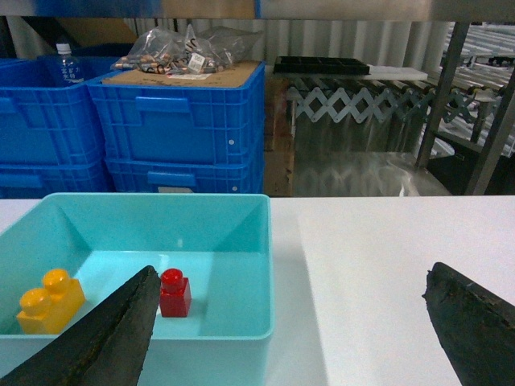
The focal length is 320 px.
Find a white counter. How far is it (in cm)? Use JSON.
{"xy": [386, 241], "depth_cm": 53.6}
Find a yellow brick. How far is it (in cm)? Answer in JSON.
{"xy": [47, 301], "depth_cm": 34.2}
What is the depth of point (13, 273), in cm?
37.7
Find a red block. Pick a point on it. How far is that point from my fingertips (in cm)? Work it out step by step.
Where the fingertips would meet: pixel (290, 274), depth ≈ 10.1 cm
Red block: pixel (175, 293), depth ≈ 37.0 cm
Ahead = object depth − fingertip depth = 37.0 − 10.1 = 26.9 cm
Right of the fingertips ≈ -10.7 cm
Down from the fingertips ≈ 8.3 cm
Distance = √(ahead² + right² + down²) = √(26.9² + (-10.7)² + 8.3²) = 30.1 cm
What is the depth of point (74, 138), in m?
0.633
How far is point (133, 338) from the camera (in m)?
0.083
